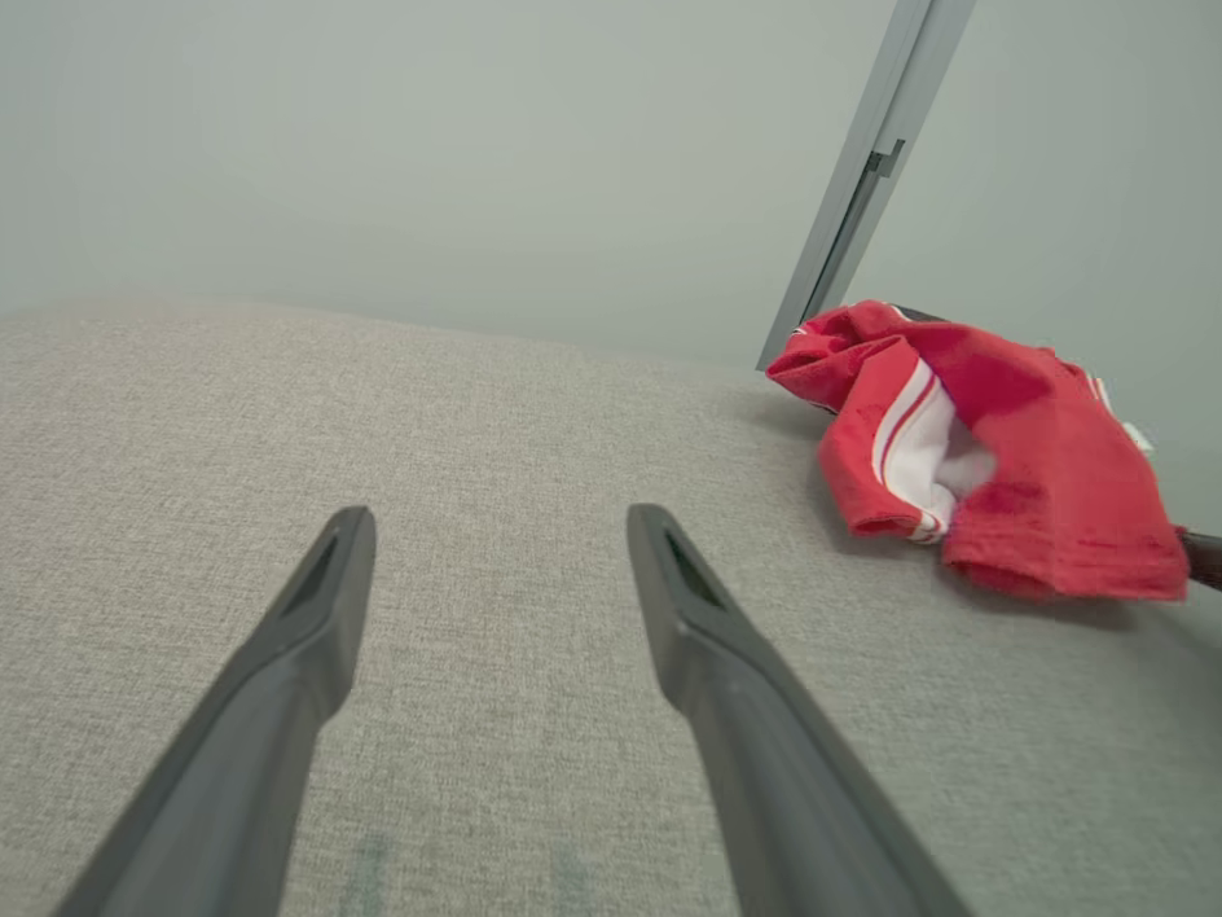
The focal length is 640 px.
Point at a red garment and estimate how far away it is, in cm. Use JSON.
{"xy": [985, 461], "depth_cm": 26.6}
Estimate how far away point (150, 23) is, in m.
0.56
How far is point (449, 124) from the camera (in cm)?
60.9
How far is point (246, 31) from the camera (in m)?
0.56
